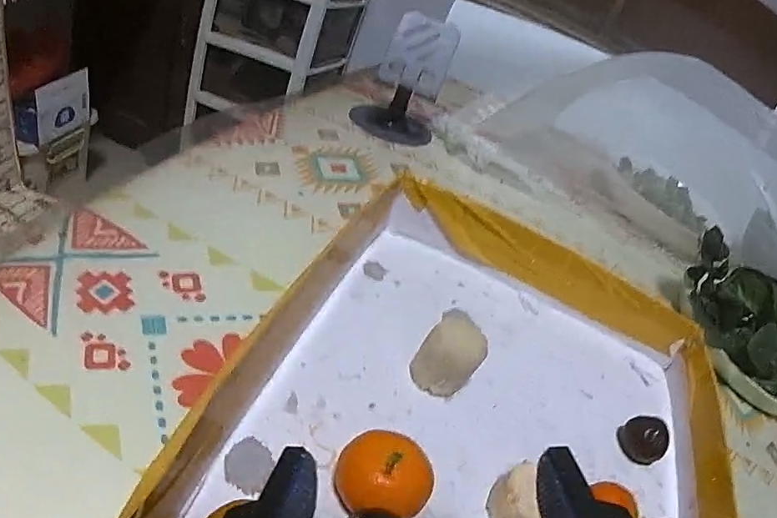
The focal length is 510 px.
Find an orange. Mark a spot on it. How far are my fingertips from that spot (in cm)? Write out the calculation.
Where the fingertips would meet: at (427, 459), depth ≈ 13.1 cm
Orange: at (384, 469), depth ≈ 17.6 cm
Ahead = object depth − fingertip depth = 17.6 − 13.1 = 4.5 cm
Right of the fingertips ≈ -1.5 cm
Down from the fingertips ≈ 1.6 cm
Total distance = √(ahead² + right² + down²) = √(4.5² + (-1.5)² + 1.6²) = 5.0 cm
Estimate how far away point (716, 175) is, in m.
0.533
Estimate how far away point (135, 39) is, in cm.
123.2
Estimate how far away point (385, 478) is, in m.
0.174
